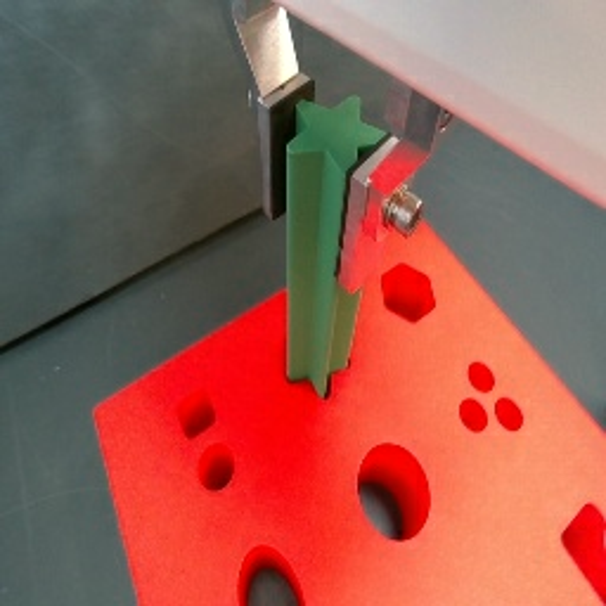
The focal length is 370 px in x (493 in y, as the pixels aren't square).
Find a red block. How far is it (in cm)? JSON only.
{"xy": [221, 467], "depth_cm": 20.4}
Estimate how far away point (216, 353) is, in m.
0.213
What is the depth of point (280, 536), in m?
0.171
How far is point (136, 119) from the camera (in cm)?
27.5
